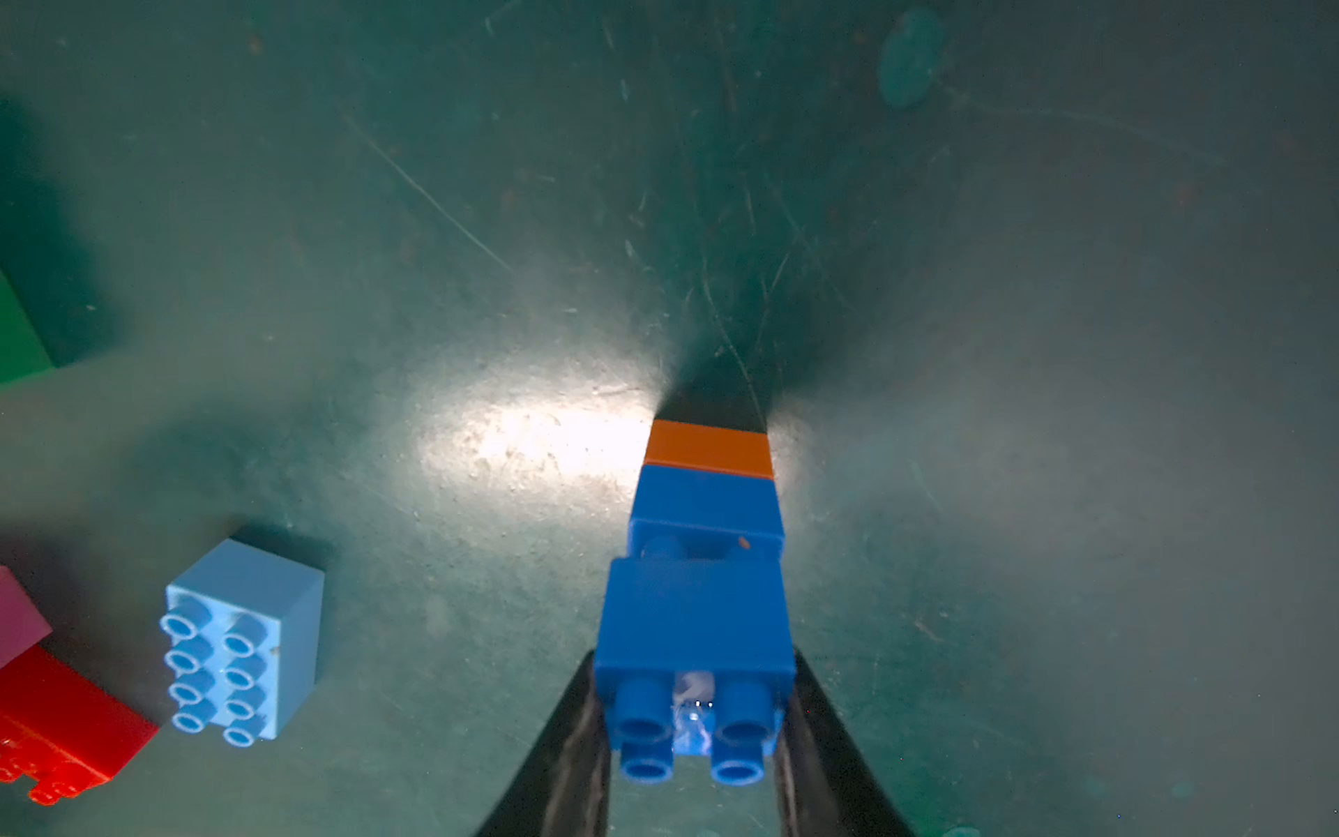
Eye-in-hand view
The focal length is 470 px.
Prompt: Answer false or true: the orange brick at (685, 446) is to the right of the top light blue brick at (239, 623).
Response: True

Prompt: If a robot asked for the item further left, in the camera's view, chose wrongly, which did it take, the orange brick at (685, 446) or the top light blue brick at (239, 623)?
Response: The orange brick

